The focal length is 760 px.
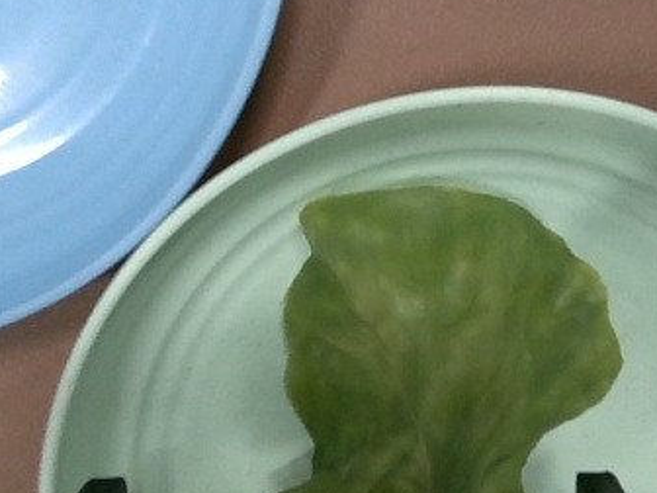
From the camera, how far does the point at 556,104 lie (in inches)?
5.68

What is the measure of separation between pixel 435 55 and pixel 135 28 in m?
0.066

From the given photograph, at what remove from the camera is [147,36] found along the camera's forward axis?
16.5 cm

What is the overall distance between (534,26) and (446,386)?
84 mm

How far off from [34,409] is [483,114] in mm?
134

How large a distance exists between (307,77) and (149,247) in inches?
2.10

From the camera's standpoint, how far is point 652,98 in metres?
0.169

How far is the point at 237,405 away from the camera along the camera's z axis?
0.617 ft

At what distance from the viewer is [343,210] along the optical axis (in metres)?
0.162

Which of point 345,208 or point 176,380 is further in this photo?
point 176,380

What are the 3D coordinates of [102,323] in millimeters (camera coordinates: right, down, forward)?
(-46, 16, 162)

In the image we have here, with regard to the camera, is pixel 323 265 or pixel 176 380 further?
pixel 176 380

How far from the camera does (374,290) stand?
15.5 cm

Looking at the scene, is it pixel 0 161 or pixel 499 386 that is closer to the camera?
pixel 499 386

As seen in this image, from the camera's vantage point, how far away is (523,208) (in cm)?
17.0

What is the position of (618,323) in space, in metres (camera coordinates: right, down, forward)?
(0.069, 0.018, 0.174)

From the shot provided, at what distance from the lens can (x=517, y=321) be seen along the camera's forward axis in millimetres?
157

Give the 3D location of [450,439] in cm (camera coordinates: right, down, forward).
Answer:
(2.4, 3.8, 14.9)

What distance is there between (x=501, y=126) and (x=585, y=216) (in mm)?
32

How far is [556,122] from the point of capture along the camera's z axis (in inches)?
5.94

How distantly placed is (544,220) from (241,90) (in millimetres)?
74
